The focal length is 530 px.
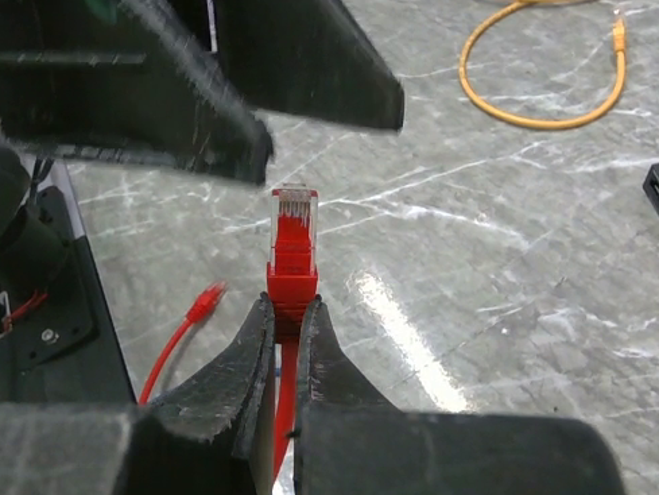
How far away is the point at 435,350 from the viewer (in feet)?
1.203

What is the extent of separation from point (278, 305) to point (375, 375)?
24.4 centimetres

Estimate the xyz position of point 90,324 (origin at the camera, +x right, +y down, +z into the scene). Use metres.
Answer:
(-0.197, 0.064, 0.431)

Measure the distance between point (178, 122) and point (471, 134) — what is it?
38.6cm

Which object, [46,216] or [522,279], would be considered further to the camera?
[46,216]

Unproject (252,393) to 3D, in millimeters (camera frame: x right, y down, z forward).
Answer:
(-12, 23, 83)

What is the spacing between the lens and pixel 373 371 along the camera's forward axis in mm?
367

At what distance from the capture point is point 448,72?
512 millimetres

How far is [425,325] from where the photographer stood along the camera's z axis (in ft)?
1.240

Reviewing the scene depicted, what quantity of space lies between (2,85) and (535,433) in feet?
0.487

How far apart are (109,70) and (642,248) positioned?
0.370m

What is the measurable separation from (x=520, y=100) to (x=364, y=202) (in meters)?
0.169

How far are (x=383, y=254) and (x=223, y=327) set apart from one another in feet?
0.451

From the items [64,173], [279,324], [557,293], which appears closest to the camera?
[279,324]

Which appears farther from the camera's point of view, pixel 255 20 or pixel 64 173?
pixel 64 173

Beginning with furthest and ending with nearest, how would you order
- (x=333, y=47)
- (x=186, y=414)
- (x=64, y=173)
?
1. (x=64, y=173)
2. (x=333, y=47)
3. (x=186, y=414)

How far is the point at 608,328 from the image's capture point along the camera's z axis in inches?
13.77

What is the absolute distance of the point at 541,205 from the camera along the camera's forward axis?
0.410m

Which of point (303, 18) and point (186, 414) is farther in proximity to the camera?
point (303, 18)

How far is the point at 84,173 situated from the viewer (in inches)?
21.72

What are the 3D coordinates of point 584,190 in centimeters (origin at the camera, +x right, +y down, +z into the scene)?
(19.4, -4.3, 40.9)

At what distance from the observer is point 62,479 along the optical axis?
3.1cm

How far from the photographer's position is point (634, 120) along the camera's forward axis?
43.4 centimetres
